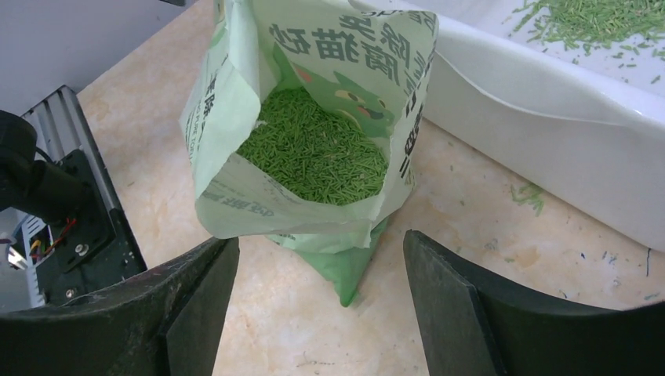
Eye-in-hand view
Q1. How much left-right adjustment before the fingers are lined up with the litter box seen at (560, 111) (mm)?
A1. Right 127 mm.

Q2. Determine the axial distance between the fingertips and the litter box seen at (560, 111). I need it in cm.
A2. 6.8 cm.

